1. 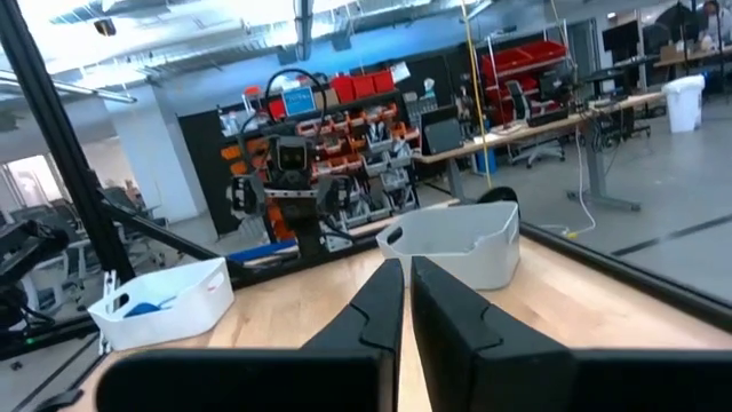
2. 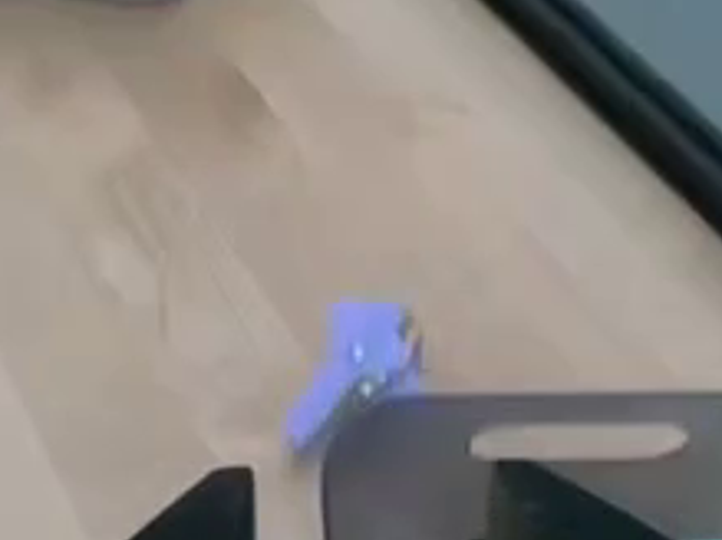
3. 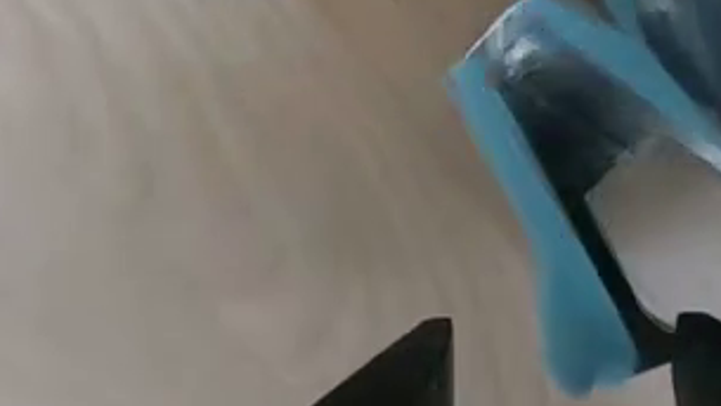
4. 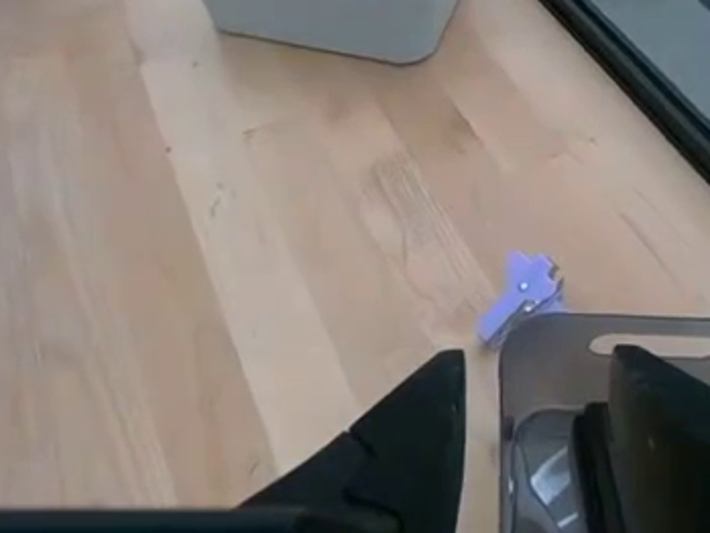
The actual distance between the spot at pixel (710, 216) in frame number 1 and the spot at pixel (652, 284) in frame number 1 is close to 2.59 m.
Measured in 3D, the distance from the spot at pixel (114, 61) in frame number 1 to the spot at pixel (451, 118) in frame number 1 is 4.13 m.
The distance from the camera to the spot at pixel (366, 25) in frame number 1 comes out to 4.66 m.
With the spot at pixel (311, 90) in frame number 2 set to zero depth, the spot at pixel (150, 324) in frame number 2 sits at -0.07 m.
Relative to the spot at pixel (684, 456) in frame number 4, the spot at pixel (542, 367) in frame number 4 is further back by 0.23 m.
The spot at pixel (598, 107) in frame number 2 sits 0.44 m from the camera.
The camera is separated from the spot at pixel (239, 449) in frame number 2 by 0.35 m.
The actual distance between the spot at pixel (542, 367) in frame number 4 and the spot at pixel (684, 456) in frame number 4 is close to 0.23 m.
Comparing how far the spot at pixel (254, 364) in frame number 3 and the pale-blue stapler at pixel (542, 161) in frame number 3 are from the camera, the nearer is the pale-blue stapler at pixel (542, 161) in frame number 3.
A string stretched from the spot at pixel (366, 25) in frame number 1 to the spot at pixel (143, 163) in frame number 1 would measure 3.31 m.
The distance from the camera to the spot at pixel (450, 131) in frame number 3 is 0.12 m.
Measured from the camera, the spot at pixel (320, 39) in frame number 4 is 0.49 m away.
